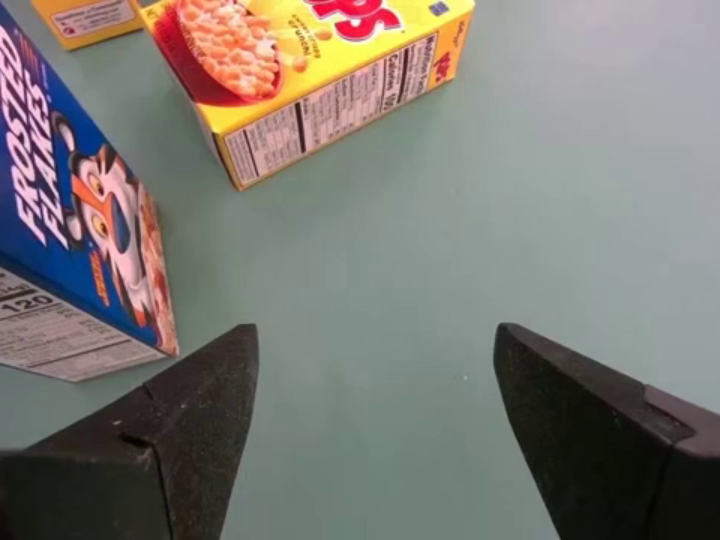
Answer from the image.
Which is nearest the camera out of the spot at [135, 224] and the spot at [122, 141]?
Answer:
the spot at [135, 224]
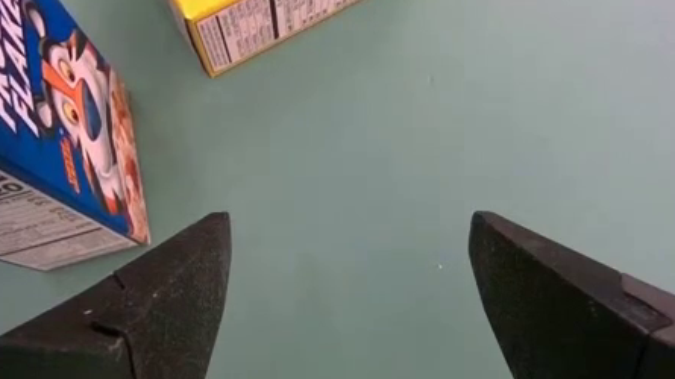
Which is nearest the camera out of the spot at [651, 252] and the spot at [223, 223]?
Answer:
the spot at [223, 223]
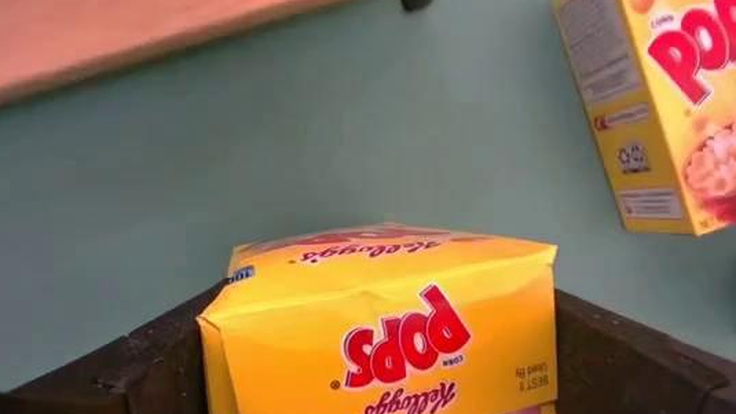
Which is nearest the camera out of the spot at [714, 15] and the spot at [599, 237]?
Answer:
the spot at [714, 15]
